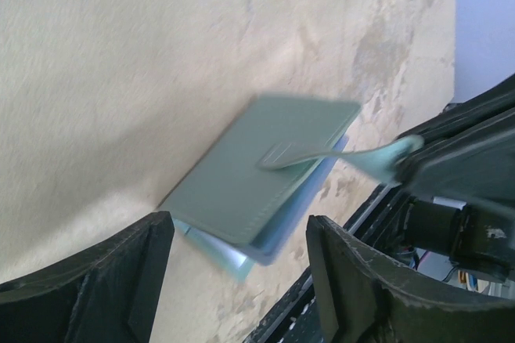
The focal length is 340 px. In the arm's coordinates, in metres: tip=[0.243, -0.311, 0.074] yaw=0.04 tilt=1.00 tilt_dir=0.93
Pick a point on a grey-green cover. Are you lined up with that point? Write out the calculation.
Grey-green cover: pixel (227, 198)
Going straight down, the gripper lands at: (181, 202)
Error right in the picture ≈ 0.013 m
Error up in the picture ≈ 0.003 m
Picture right, in the arm's axes = (cos(yaw), sin(yaw)) = (cos(0.04), sin(0.04)) = (0.999, 0.040)
Picture up, in the arm's axes = (-sin(yaw), cos(yaw)) = (-0.040, 0.999)
Move = error right * picture right + error up * picture up = 0.013 * (0.999, 0.040) + 0.003 * (-0.040, 0.999) = (0.013, 0.004) m
Target = tip + move = (0.243, -0.311) + (0.013, 0.004) = (0.256, -0.307) m
Length of the move = sqrt(0.013^2 + 0.004^2) = 0.014 m
Lined up (within 0.02 m)? 0.014 < 0.02, so yes
